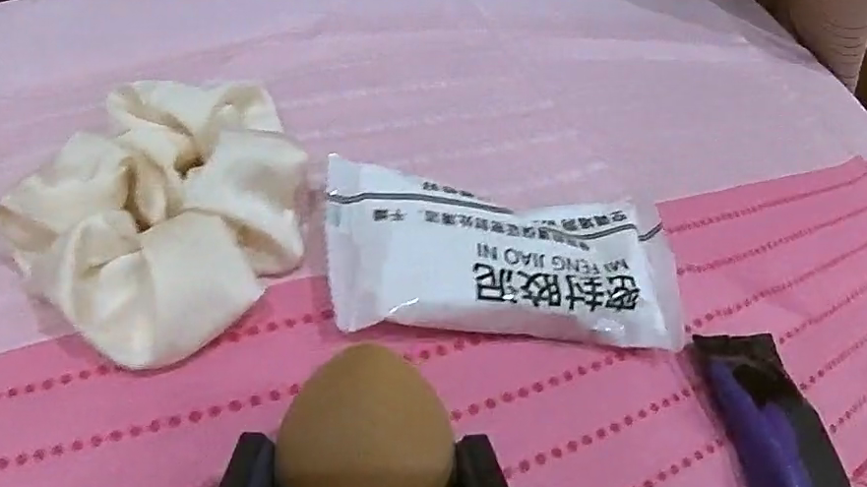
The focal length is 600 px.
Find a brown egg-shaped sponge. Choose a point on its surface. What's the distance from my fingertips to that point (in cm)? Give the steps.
Where the fingertips would meet: at (360, 442), depth: about 13.1 cm
Brown egg-shaped sponge: at (363, 450), depth: about 10.6 cm
Forward = object depth - fingertip depth = 10.6 - 13.1 = -2.5 cm
Right of the fingertips: about 0.1 cm
Down from the fingertips: about -0.5 cm
Total distance = sqrt(forward^2 + right^2 + down^2) = sqrt((-2.5)^2 + 0.1^2 + (-0.5)^2) = 2.6 cm
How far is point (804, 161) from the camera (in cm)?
27.3
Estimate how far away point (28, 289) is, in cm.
16.3
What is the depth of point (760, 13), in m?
0.402
